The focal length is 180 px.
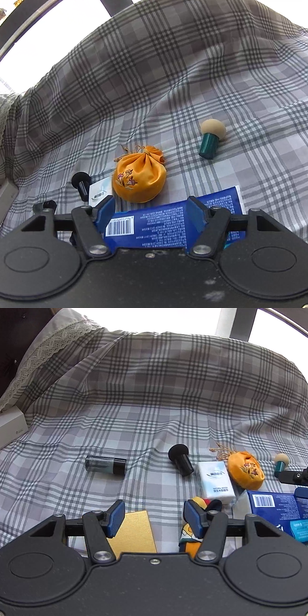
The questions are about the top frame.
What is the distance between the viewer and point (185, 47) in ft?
1.042

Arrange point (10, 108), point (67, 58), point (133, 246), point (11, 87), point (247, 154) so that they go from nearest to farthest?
point (133, 246) < point (247, 154) < point (67, 58) < point (10, 108) < point (11, 87)

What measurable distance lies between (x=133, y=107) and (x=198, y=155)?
8.34 inches

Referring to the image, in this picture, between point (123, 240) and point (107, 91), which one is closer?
point (123, 240)

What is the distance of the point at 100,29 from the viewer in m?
0.312

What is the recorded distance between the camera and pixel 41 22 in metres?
0.388

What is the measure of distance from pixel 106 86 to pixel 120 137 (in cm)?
12.7

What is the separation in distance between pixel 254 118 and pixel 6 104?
2.128 feet

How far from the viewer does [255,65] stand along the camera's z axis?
30.9 centimetres

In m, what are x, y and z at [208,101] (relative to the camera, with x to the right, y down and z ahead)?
(0.107, -0.103, 0.324)

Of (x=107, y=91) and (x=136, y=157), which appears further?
(x=107, y=91)

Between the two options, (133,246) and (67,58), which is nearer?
(133,246)

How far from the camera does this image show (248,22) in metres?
0.269

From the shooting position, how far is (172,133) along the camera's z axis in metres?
0.312

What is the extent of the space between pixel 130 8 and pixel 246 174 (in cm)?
39.0

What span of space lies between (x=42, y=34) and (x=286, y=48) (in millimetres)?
735

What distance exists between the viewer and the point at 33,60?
45.3cm

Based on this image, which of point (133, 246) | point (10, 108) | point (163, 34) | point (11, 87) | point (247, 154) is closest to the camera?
point (133, 246)

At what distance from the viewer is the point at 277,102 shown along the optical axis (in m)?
0.248

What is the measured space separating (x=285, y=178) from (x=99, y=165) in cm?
32.9

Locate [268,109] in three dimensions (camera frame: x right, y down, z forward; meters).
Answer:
(0.195, -0.077, 0.250)

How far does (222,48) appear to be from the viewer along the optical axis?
305 mm

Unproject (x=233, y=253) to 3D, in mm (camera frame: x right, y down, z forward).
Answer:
(27, 34, 49)
